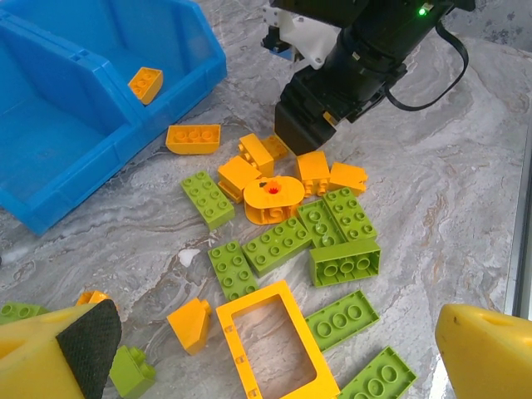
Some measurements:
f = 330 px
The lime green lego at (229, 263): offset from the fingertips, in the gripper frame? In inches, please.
left 1.7, down 4.7 and forward 7.5
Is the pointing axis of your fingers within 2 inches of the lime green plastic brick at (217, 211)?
Nope.
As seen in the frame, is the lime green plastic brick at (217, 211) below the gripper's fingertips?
Nope.
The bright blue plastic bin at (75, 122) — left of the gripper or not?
Yep.
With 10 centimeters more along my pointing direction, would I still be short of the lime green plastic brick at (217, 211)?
Yep.
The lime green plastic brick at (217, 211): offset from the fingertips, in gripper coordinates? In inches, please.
left 2.3, down 3.4 and forward 9.1
